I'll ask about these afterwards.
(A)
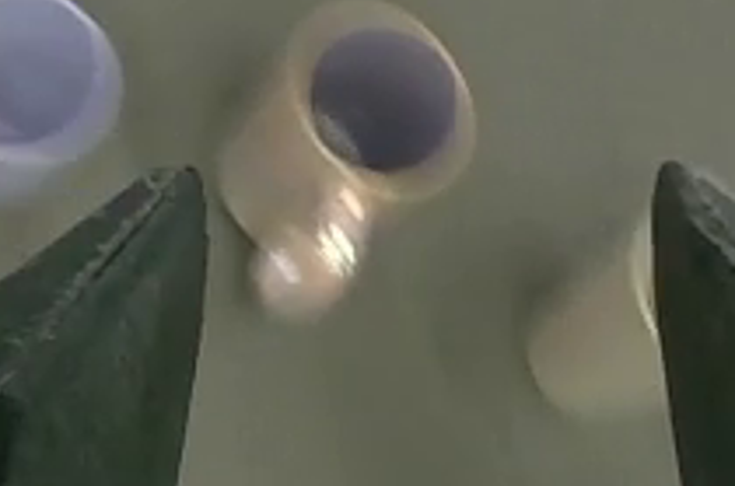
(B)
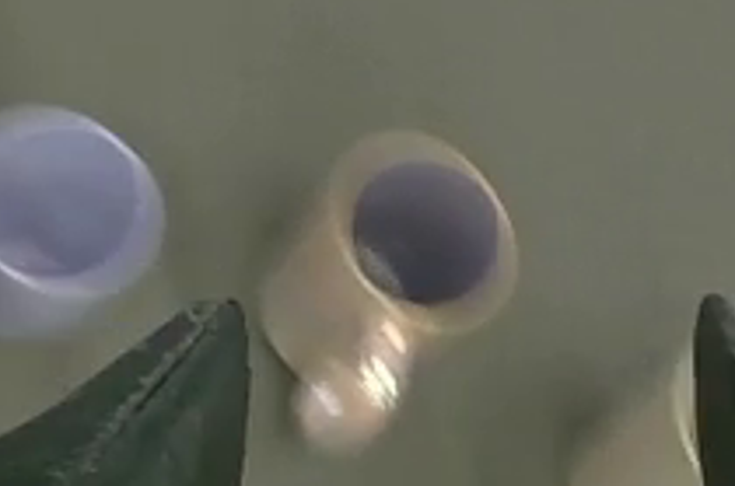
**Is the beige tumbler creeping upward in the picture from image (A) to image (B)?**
no

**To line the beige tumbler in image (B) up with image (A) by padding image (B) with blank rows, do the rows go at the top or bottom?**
bottom

